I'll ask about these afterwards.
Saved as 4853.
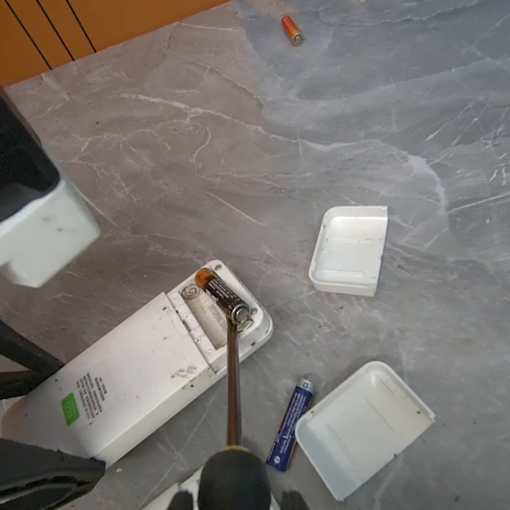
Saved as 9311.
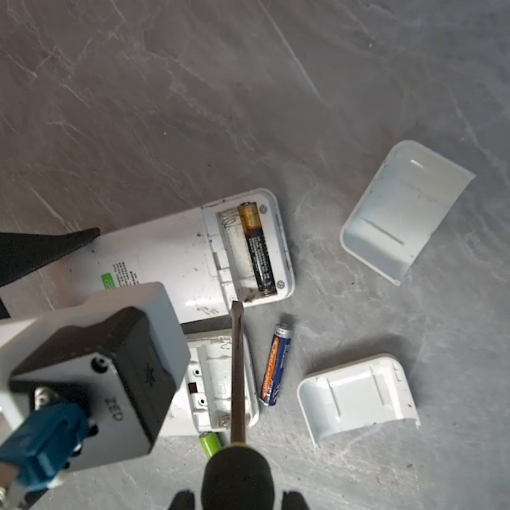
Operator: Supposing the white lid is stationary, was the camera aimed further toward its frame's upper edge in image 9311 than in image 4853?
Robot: no
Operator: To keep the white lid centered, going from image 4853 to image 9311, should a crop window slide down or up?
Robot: up
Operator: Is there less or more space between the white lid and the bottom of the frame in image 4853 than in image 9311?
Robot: less
